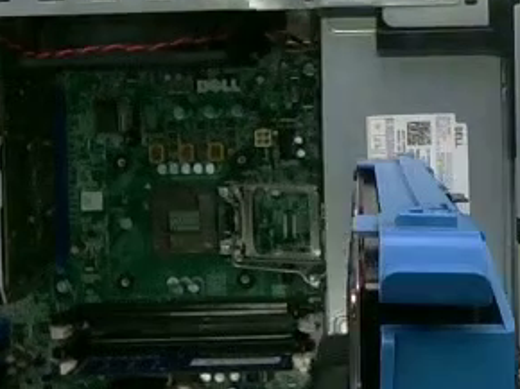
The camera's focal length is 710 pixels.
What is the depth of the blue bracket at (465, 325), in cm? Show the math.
Real span: about 2.2 cm
Edge pixels: (380, 334), (514, 321)
Span in the image = sqrt((514 - 380)^2 + (334 - 321)^2) = 135 px
Distance = focal length * real span / span in the image = 710 * 2.2 / 135 = 11.6 cm
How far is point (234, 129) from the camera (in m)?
0.442
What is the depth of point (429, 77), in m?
0.302
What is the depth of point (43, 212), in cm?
42.8
